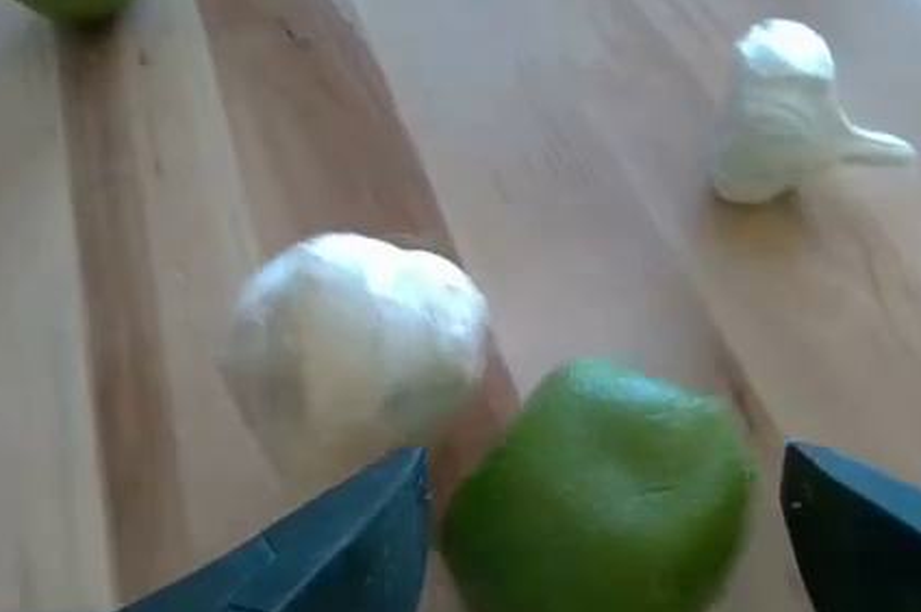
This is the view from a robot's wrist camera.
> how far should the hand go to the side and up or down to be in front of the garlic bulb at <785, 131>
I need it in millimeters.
35 mm to the right and 48 mm up, then it's aligned.
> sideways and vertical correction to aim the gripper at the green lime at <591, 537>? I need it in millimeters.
About 5 mm to the left and 2 mm down.
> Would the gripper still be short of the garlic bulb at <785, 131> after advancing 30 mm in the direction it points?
Yes.
